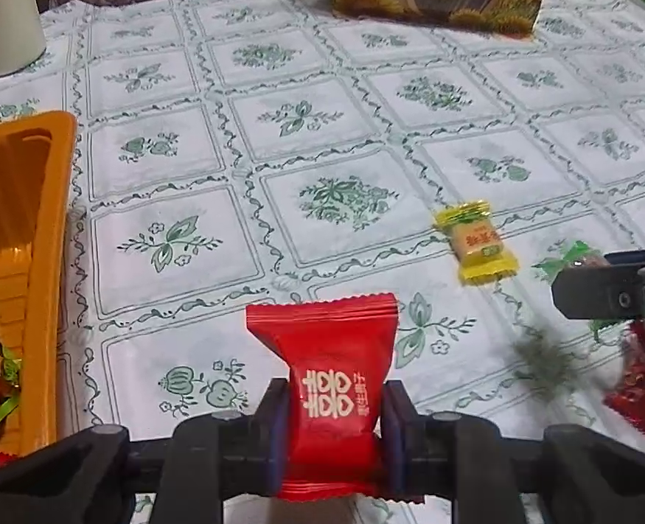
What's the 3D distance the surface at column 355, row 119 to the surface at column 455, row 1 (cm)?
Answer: 17.9
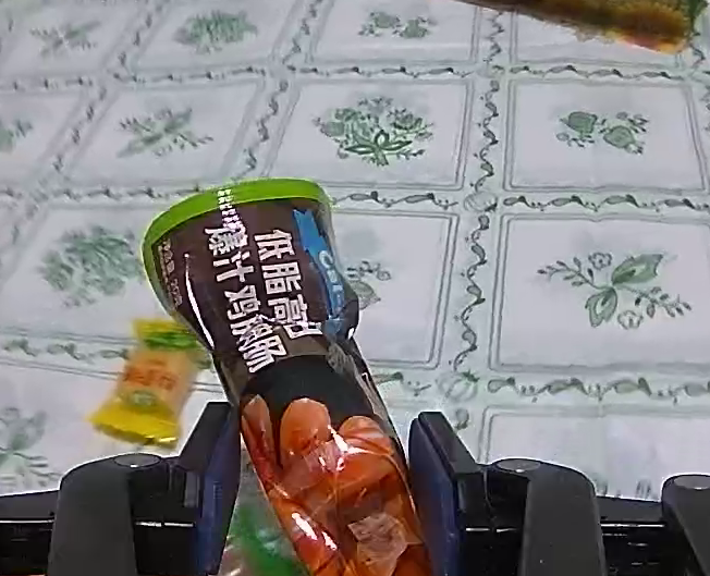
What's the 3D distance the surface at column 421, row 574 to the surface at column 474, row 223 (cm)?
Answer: 19.6
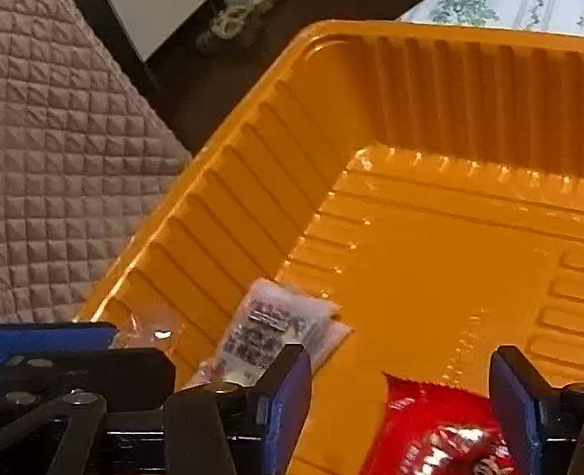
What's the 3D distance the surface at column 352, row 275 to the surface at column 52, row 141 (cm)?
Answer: 62.1
